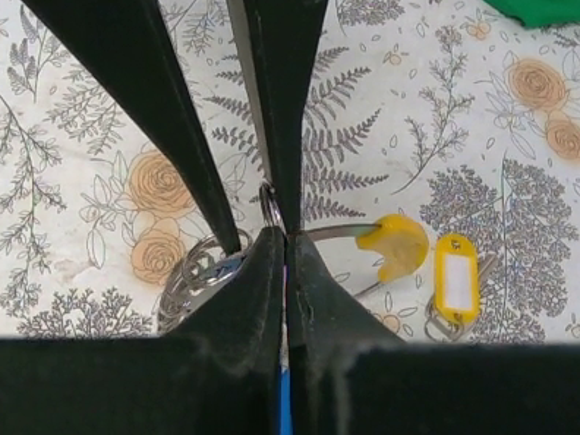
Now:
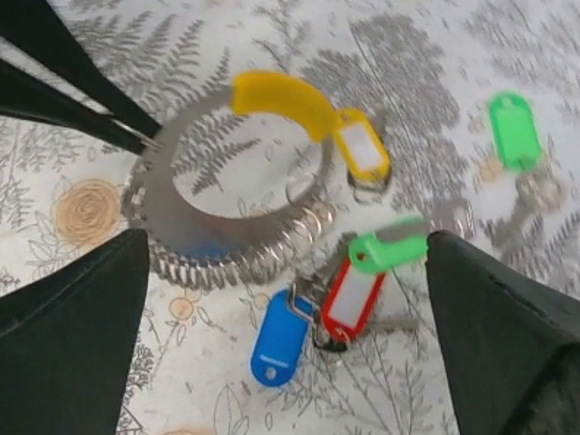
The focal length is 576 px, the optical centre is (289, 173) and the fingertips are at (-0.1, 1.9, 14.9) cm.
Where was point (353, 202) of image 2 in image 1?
[421, 331]
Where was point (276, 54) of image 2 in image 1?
[421, 144]
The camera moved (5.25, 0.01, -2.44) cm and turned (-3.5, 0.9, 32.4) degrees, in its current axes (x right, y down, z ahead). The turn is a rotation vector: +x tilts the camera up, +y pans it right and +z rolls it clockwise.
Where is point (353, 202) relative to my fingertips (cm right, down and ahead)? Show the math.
In image 1: (421, 331)
Lens distortion: small
With the camera's turn undone = (421, 331) rotated by (3.5, -0.9, -32.4) degrees = (464, 204)
Shift in x = 464 - 353 = 111 px
Pixels from centre = 464 - 289 = 175 px
Depth = (focal length * move right - pixels from centre * move ahead) / shift = (576 * 5.25 - 175 * (-2.44)) / 111 = (3024 - (-427)) / 111 = 3451 / 111 = 31.1 cm
Right of the camera = (x - centre x) * depth / focal length = (353 - 289) * 31.1 / 576 = 3.5 cm
Down from the camera = (y - centre y) * depth / focal length = (202 - 173) * 31.1 / 576 = 1.6 cm
From the fingertips = (right, down, depth) - fingertips = (3.5, 1.6, 31.1) - (-0.1, 1.9, 14.9) = (3.6, -0.3, 16.2) cm
Between the fingers? no
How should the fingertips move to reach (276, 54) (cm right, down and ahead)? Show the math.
In image 1: (421, 144)
Lens distortion: small
With the camera's turn undone = (421, 144) rotated by (3.5, -0.9, -32.4) degrees = (367, 46)
Shift in x = 367 - 276 = 91 px
Pixels from centre = 367 - 289 = 78 px
Depth = (focal length * move right - pixels from centre * move ahead) / shift = (576 * 5.25 - 78 * (-2.44)) / 91 = (3024 - (-190.32)) / 91 = 3214.32 / 91 = 35.3 cm
Right of the camera = (x - centre x) * depth / focal length = (276 - 289) * 35.3 / 576 = -0.8 cm
Down from the camera = (y - centre y) * depth / focal length = (54 - 173) * 35.3 / 576 = -7.3 cm
From the fingertips = (right, down, depth) - fingertips = (-0.8, -7.3, 35.3) - (-0.1, 1.9, 14.9) = (-0.7, -9.2, 20.4) cm
Between the fingers? no
